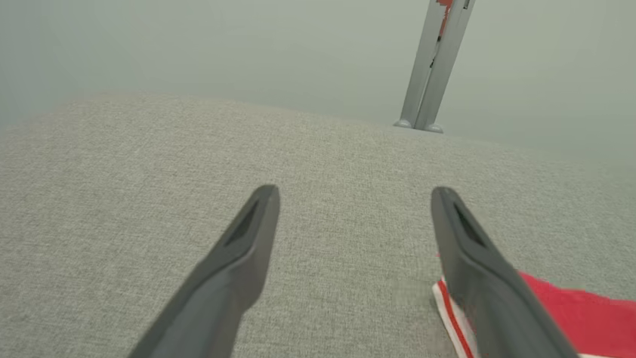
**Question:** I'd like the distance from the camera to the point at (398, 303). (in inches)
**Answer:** 8.2

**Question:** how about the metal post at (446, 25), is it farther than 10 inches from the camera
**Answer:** yes

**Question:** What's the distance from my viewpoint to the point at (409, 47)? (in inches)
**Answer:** 26.1

